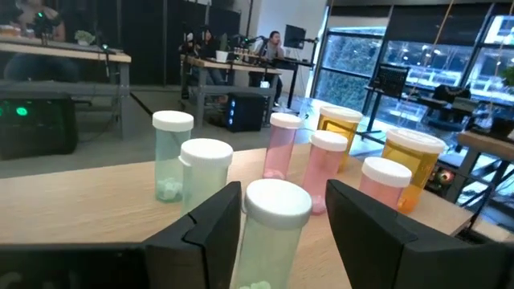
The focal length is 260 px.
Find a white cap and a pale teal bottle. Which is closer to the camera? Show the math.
White cap: pixel (277, 201), depth ≈ 10.2 cm
Pale teal bottle: pixel (172, 121), depth ≈ 17.0 cm
Comparison: 10.2 < 17.0
Answer: white cap
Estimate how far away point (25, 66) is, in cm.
211.9
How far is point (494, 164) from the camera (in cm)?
230.4
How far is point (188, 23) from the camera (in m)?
3.847
